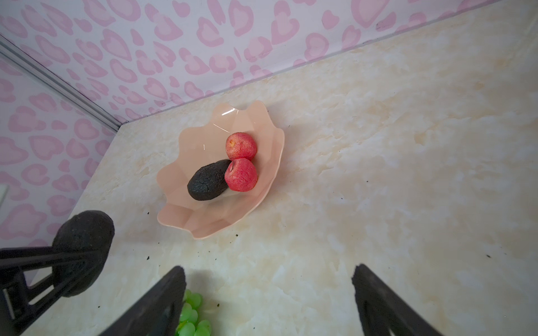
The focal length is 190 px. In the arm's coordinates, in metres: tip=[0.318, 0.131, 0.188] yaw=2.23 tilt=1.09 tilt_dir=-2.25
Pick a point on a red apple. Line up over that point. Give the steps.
Red apple: at (241, 174)
Spot straight below the gripper: (323, 288)
Gap right in the picture ≈ -0.093 m
Gap up in the picture ≈ 0.144 m
Picture right, in the arm's axes = (cos(yaw), sin(yaw)) = (cos(2.23), sin(2.23)) = (-0.612, 0.790)
Picture up, in the arm's axes = (-sin(yaw), cos(yaw)) = (-0.790, -0.612)
Move = gap right × picture right + gap up × picture up = -0.093 × (-0.612, 0.790) + 0.144 × (-0.790, -0.612) = (-0.057, -0.162) m
New position = tip + move = (0.318, 0.131) + (-0.057, -0.162) = (0.261, -0.031) m
Distance to move = √((-0.057)² + (-0.162)²) = 0.172 m
Lined up to begin with (within 0.02 m)? 0.172 ≥ 0.02, so no
